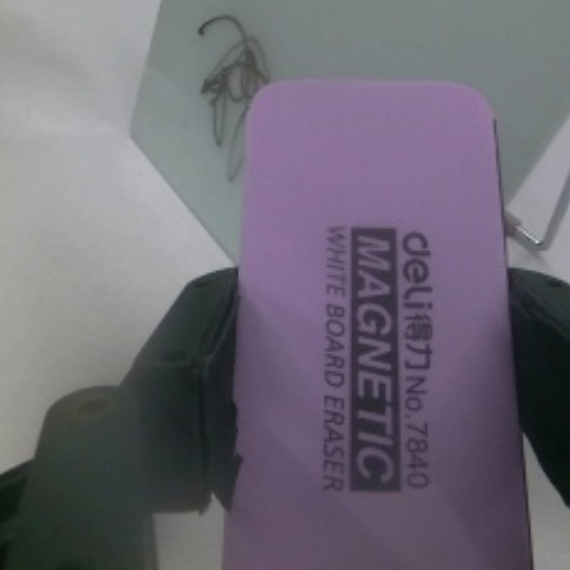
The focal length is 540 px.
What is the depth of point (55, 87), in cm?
33.6
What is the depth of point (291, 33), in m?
0.211
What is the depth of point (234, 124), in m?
0.241
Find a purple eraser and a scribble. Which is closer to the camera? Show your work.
Purple eraser: pixel (379, 448), depth ≈ 7.6 cm
Scribble: pixel (239, 74), depth ≈ 23.4 cm
Depths: 7.6 < 23.4
Closer to the camera: purple eraser
